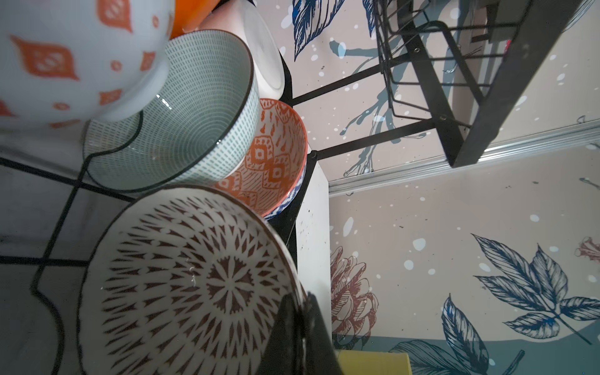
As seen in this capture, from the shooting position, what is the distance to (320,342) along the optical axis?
0.07 metres

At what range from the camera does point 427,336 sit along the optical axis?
467 millimetres

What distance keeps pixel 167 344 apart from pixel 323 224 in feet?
1.57

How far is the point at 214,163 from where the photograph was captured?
4.25 inches

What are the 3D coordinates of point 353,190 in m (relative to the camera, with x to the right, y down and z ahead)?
(0.196, 0.019, 0.752)

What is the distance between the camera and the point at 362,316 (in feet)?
1.78

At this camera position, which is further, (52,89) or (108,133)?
(108,133)

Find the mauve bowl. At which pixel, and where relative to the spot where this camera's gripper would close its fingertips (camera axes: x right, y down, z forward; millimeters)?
[194,275], offset (-67, 5, 43)

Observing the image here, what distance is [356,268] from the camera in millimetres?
609

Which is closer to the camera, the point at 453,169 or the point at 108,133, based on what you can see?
the point at 108,133

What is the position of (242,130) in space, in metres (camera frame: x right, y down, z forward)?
(-0.030, -0.027, 0.114)

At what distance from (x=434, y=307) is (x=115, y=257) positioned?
60.2 centimetres

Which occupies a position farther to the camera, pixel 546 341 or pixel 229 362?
pixel 546 341

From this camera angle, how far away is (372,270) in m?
0.59

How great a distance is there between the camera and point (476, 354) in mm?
421

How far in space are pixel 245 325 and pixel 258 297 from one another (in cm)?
1.8

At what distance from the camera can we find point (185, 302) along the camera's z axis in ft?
0.44

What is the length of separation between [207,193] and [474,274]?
0.62 metres
